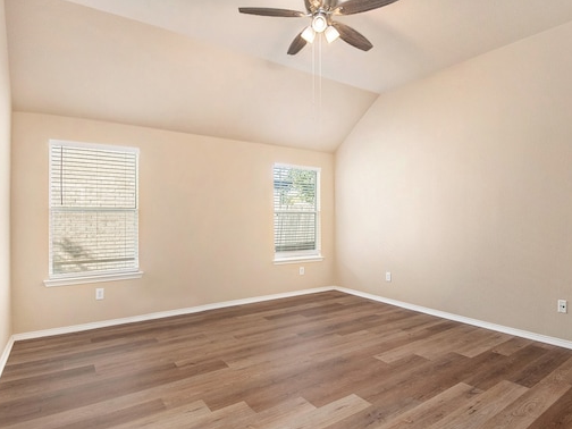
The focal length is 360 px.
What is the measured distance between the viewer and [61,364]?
320 centimetres

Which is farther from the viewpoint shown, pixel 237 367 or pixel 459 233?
pixel 459 233

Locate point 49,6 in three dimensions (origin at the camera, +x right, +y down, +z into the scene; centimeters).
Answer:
(-189, -168, 304)

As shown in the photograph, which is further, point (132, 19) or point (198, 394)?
point (132, 19)

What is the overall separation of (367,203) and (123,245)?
3341 mm

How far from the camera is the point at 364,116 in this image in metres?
5.34

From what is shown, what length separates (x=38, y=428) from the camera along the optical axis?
224 cm

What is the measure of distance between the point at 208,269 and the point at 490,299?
11.4 feet

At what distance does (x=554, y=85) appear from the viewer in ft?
10.5

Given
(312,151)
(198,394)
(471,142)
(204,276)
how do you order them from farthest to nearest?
(312,151) > (204,276) > (471,142) > (198,394)

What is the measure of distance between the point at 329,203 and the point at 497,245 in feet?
9.23

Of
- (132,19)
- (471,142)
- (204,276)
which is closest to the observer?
(132,19)

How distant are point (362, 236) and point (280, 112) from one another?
221cm

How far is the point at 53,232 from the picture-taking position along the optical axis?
408 centimetres

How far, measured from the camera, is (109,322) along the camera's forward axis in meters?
4.28

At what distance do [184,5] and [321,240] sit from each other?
387 centimetres

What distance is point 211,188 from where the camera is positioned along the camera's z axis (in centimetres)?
493

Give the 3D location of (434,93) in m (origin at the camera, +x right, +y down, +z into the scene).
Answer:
(1.85, -1.50, 4.31)

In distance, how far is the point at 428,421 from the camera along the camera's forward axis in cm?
211

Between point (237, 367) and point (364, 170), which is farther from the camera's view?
point (364, 170)

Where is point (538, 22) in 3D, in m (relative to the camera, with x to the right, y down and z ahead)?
(2.32, -1.76, 3.09)

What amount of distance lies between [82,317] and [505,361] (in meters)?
4.29

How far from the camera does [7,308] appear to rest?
3.57 metres
